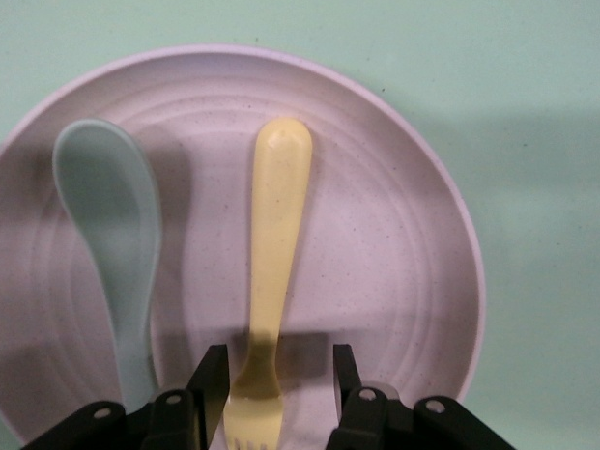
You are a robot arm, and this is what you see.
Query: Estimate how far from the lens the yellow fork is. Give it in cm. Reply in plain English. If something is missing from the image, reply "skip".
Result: Roughly 15.2 cm from the viewpoint.
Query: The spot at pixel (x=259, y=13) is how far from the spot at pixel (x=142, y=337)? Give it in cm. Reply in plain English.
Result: Roughly 14.0 cm.
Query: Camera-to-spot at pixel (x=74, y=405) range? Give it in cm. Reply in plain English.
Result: Looks like 16.6 cm.
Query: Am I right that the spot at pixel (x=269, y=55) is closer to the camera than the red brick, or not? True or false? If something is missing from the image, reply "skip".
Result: skip
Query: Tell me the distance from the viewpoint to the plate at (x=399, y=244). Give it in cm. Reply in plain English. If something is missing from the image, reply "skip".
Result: Around 15.9 cm.
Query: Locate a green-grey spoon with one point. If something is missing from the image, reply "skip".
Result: (x=114, y=235)
